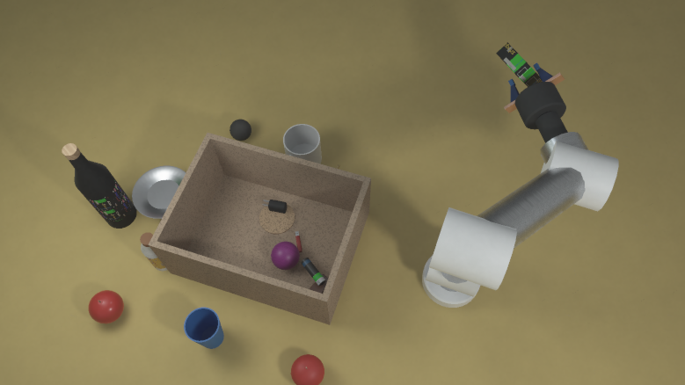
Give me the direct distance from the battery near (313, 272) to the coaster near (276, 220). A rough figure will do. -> Approximately 18cm.
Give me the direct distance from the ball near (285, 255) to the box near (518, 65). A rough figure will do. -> Approximately 64cm.
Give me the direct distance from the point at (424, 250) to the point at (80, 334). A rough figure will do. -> Approximately 81cm.
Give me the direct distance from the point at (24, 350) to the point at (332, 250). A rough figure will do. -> Approximately 73cm.
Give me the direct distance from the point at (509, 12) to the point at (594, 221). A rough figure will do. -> Approximately 70cm.
